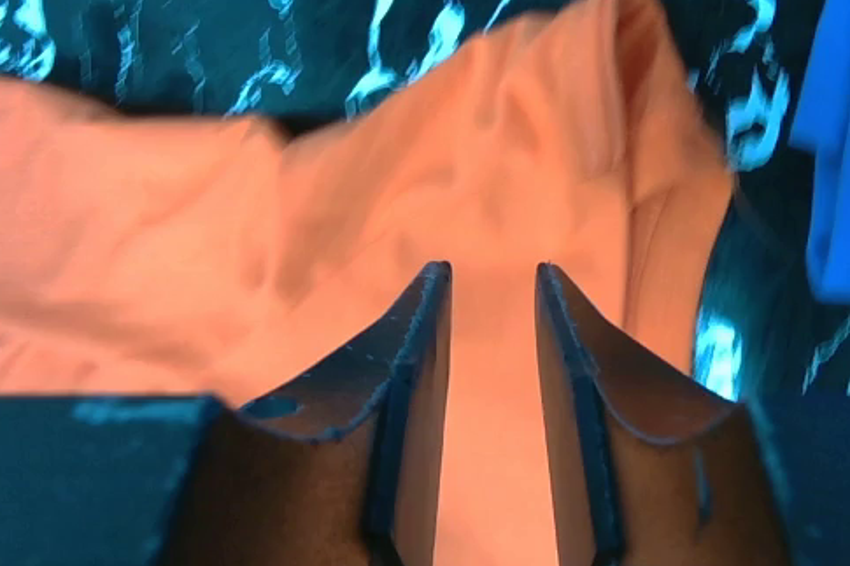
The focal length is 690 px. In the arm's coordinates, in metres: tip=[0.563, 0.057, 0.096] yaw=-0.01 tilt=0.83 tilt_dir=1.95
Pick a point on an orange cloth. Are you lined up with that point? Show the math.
Orange cloth: at (116, 253)
Where the gripper would land if lowered straight down: (576, 226)
Gap right in the image ≈ -0.228 m
Gap up in the image ≈ -0.030 m
Image right, in the arm's axes = (cos(yaw), sin(yaw)) = (cos(-0.01), sin(-0.01)) = (1.000, -0.010)
Image up, in the arm's axes = (-sin(yaw), cos(yaw)) = (0.010, 1.000)
Move = gap right * image right + gap up * image up = -0.228 * (1.000, -0.010) + (-0.030) * (0.010, 1.000) = (-0.228, -0.028) m
New position = tip + move = (0.563, 0.057) + (-0.228, -0.028) = (0.335, 0.029) m
Distance to move = sqrt((-0.228)^2 + (-0.028)^2) = 0.230 m
Lined up (within 0.02 m)? 0.230 >= 0.02, so no
